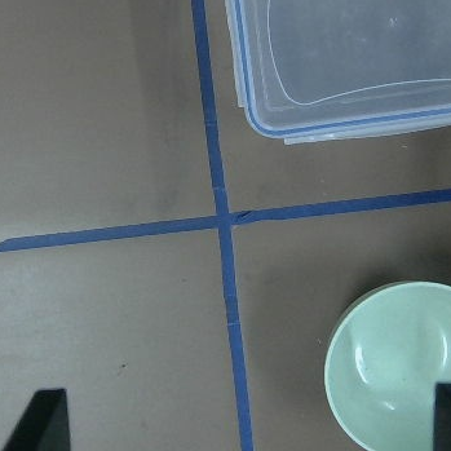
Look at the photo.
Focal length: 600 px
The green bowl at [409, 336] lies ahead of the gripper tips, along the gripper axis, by 0.313 metres.
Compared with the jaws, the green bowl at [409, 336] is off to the right.
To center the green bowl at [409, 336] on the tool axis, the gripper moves 0.152 metres to the right and 0.101 metres down.
